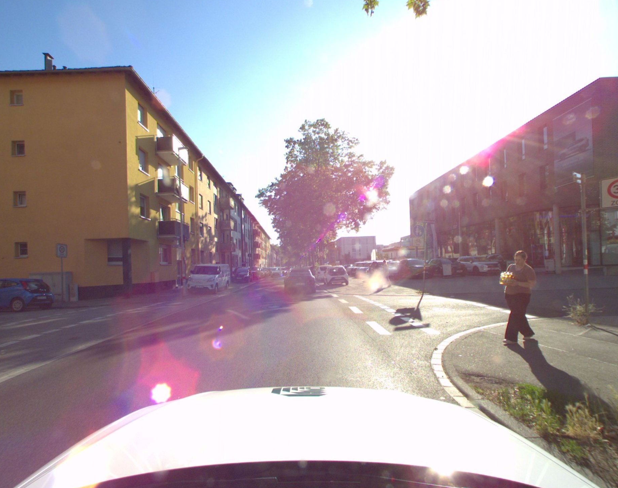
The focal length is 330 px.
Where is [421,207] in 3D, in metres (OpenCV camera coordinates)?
(17.73, -5.55, 53.04)

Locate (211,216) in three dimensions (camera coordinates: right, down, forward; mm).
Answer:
(-11054, -3042, 36592)

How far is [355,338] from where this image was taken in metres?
6.58

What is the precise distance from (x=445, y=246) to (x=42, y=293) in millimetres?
45306

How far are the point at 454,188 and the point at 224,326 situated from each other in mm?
41651

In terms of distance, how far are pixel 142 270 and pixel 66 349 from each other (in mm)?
14421

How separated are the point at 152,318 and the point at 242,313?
2947 millimetres

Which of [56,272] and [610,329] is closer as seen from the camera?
[610,329]

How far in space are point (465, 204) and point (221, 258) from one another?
3040cm

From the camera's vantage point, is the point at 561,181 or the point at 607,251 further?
the point at 607,251

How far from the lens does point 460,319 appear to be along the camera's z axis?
8476 millimetres

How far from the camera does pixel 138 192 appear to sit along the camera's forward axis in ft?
62.9

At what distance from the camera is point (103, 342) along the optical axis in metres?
6.90

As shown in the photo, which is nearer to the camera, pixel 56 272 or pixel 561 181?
pixel 56 272

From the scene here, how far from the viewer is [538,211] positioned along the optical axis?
3361 centimetres

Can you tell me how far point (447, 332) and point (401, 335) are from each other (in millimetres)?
1011

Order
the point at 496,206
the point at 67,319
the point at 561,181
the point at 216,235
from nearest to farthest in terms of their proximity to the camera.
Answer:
1. the point at 67,319
2. the point at 561,181
3. the point at 496,206
4. the point at 216,235

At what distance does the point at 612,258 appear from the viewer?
27792 millimetres

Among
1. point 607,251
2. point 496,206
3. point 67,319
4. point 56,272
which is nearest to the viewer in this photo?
point 67,319

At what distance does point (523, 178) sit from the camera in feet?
101

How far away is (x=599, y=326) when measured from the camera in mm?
6772

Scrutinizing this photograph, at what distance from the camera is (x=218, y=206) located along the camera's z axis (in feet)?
132

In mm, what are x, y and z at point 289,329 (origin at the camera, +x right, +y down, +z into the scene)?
(-485, 1995, 7533)
